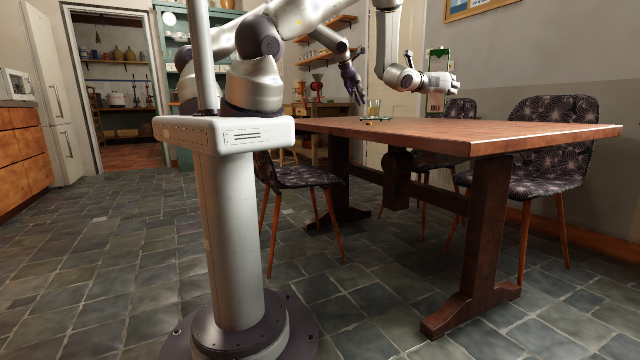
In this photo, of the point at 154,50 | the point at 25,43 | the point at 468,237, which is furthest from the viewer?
the point at 154,50

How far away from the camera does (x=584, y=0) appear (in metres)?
1.565

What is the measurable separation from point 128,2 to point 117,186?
230.2cm

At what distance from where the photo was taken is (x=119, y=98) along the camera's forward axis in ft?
21.193

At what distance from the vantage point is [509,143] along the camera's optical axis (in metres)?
0.731

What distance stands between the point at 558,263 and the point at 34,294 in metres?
2.617

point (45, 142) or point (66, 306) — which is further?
point (45, 142)

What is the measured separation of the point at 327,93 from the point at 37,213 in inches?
134.49

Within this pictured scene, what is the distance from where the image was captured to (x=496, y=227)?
3.525ft

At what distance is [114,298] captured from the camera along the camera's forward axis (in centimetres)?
132.4

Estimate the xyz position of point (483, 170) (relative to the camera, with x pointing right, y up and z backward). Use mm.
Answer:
(558, 32, -989)

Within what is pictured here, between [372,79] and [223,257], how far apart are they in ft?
9.549

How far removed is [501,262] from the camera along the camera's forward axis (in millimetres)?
1555

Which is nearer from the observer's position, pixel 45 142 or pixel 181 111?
pixel 181 111

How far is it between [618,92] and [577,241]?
0.849 metres

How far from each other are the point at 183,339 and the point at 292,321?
0.386 m

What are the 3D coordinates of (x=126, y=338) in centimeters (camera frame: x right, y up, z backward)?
(-72.9, -59.7, -109.2)

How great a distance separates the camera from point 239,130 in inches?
24.90

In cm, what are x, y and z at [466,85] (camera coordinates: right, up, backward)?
(113.5, 73.2, -224.4)

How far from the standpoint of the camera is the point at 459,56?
226.5cm

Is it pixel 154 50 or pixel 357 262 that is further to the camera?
pixel 154 50

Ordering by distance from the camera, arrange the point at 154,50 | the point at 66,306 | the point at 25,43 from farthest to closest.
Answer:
1. the point at 154,50
2. the point at 25,43
3. the point at 66,306

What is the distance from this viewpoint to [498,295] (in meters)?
1.189
